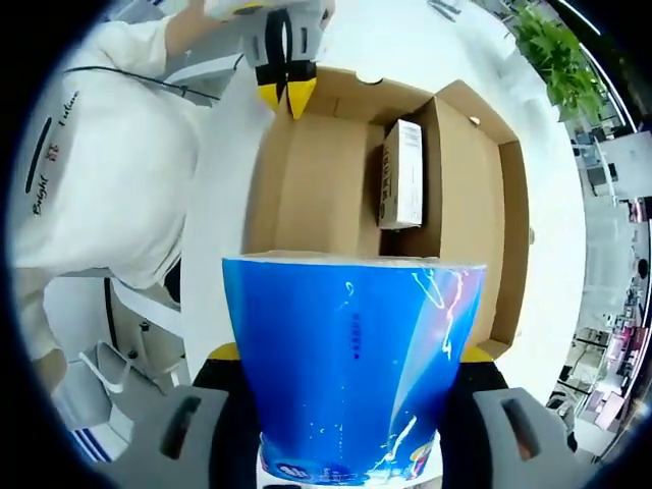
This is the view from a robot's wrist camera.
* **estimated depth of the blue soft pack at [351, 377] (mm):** 59
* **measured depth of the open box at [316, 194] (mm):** 243
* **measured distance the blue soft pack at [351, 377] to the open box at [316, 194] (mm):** 214
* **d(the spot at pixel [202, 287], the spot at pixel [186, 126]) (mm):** 260
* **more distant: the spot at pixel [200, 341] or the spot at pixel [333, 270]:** spot at pixel [200, 341]
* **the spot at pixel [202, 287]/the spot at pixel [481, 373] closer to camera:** spot at pixel [481, 373]
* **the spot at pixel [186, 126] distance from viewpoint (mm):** 236
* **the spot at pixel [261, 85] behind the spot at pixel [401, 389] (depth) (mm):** 88
